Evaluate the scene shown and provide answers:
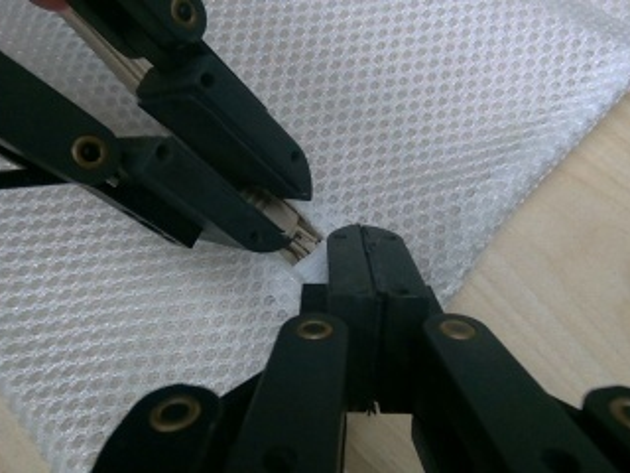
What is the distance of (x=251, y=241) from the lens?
0.299ft

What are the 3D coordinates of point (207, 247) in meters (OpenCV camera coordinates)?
(-0.028, 0.003, 0.113)

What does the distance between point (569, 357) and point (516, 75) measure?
0.080 m

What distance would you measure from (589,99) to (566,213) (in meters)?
0.037

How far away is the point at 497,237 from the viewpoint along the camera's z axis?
11.6 cm

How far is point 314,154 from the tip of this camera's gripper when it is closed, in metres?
0.030

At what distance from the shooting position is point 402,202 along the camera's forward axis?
0.359 feet

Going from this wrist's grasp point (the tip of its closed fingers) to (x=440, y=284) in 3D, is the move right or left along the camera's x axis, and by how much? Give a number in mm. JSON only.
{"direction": "right", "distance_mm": 20}

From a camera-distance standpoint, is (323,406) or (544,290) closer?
(323,406)

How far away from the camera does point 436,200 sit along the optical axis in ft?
0.360

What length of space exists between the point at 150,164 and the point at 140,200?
0.48 inches

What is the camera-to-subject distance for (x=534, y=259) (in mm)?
118

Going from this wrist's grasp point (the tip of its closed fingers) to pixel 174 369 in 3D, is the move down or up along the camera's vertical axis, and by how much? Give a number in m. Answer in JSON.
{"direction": "down", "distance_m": 0.024}

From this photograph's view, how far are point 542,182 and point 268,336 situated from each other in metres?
0.087

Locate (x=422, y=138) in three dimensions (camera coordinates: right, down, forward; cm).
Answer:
(2.9, -2.6, 11.4)

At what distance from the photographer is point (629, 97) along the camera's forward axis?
0.131 m

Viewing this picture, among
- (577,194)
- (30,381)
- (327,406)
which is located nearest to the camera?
(327,406)

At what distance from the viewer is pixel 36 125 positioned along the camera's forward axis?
0.187ft

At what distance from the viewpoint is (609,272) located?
0.117 metres

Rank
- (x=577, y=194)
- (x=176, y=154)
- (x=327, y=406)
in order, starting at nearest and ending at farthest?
(x=327, y=406)
(x=176, y=154)
(x=577, y=194)

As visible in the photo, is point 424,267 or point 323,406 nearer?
point 323,406

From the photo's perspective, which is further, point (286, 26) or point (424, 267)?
point (286, 26)

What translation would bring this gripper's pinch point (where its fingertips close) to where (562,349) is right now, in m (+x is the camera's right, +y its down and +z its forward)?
(0.055, 0.024, 0.000)

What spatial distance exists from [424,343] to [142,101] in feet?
0.233

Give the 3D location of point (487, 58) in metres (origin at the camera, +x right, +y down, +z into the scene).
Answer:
(0.050, -0.052, 0.123)

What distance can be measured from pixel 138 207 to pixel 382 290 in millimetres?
47

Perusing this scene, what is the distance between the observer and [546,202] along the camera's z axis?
0.122 m
